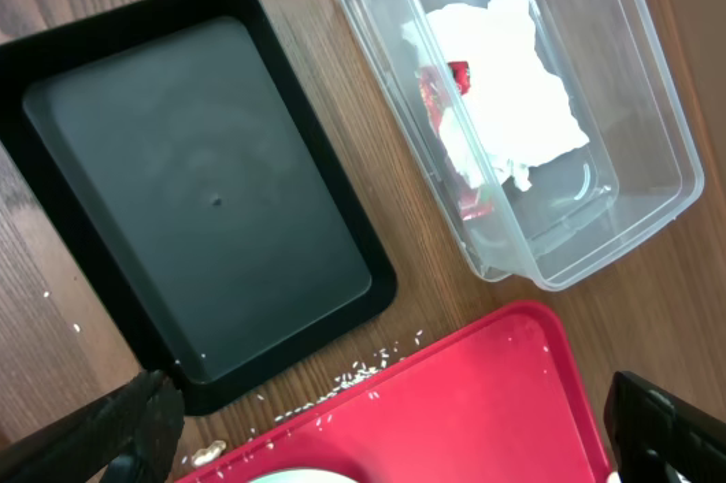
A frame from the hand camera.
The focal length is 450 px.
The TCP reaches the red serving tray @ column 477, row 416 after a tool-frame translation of 79 mm to the right, 263 mm down and 230 mm forward.
